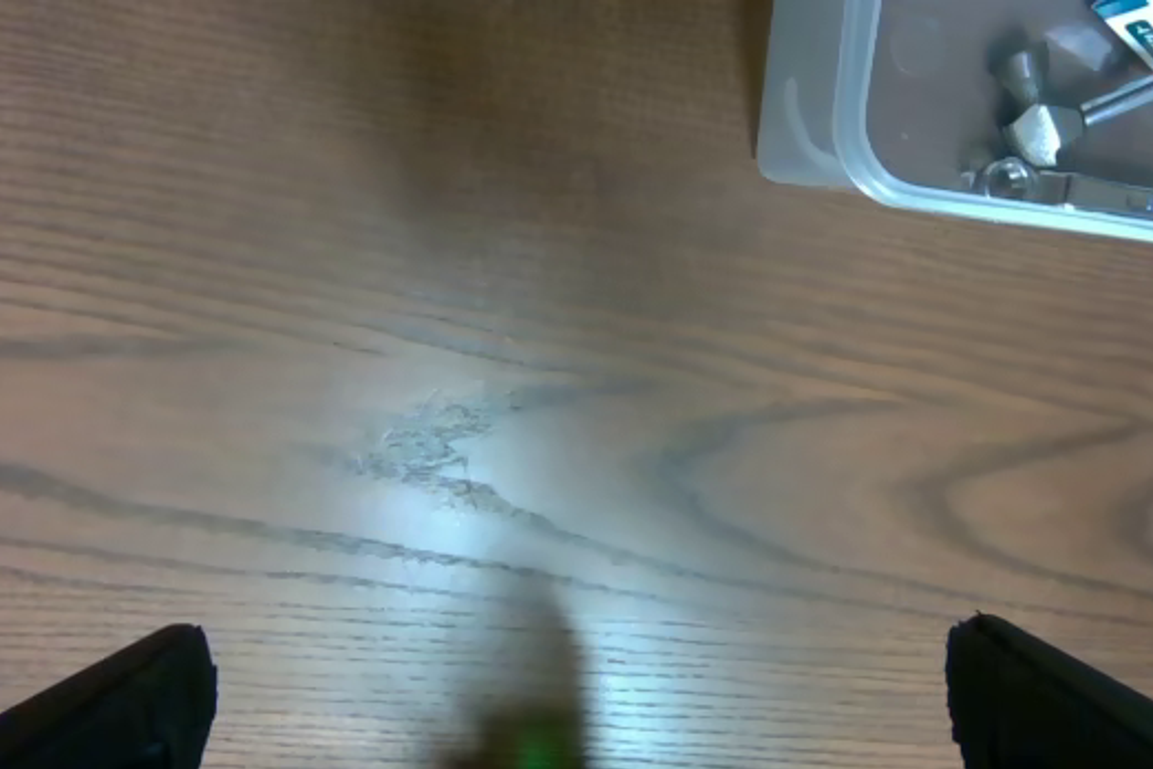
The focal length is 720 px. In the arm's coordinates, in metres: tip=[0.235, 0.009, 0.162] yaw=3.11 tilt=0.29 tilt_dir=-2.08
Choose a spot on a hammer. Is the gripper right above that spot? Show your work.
Hammer: at (1048, 129)
Where the gripper would land: (538, 395)
Offset right in the picture ≈ 0.181 m
Offset up in the picture ≈ 0.097 m
Picture right, in the arm's axes = (cos(yaw), sin(yaw)) = (cos(3.11), sin(3.11)) = (-1.000, 0.032)
Picture up, in the arm's axes = (-sin(yaw), cos(yaw)) = (-0.032, -1.000)
Move = offset right × picture right + offset up × picture up = 0.181 × (-1.000, 0.032) + 0.097 × (-0.032, -1.000) = (-0.184, -0.091) m
Target = tip + move = (0.235, 0.009) + (-0.184, -0.091) = (0.051, -0.082) m
Distance to move = √((-0.184)² + (-0.091)²) = 0.205 m
Lined up (within 0.02 m)? 0.205 ≥ 0.02, so no
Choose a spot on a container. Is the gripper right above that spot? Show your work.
Container: at (886, 111)
Where the gripper would land: (538, 395)
Offset right in the picture ≈ 0.125 m
Offset up in the picture ≈ 0.102 m
Picture right, in the arm's axes = (cos(yaw), sin(yaw)) = (cos(3.11), sin(3.11)) = (-1.000, 0.032)
Picture up, in the arm's axes = (-sin(yaw), cos(yaw)) = (-0.032, -1.000)
Move = offset right × picture right + offset up × picture up = 0.125 × (-1.000, 0.032) + 0.102 × (-0.032, -1.000) = (-0.128, -0.098) m
Target = tip + move = (0.235, 0.009) + (-0.128, -0.098) = (0.107, -0.089) m
Distance to move = √((-0.128)² + (-0.098)²) = 0.161 m
Lined up (within 0.02 m)? 0.161 ≥ 0.02, so no
